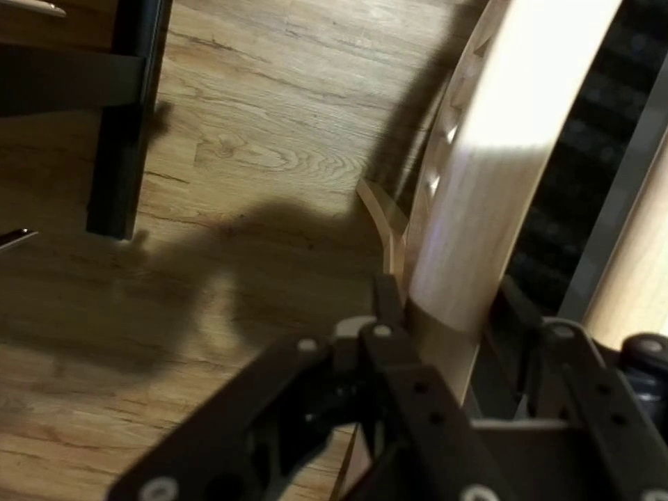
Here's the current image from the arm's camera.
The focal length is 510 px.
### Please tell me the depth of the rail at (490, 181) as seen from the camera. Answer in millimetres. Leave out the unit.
137

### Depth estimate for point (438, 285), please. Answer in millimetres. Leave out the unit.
146

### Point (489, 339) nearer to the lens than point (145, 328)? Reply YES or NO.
YES

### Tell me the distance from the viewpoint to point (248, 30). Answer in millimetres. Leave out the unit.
955

